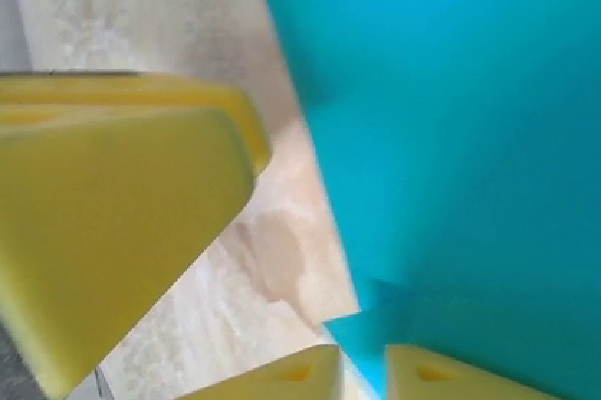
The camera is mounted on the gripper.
**Is the gap between the fingertips and the paper @ (549, 22) smaller than 100mm?**
yes

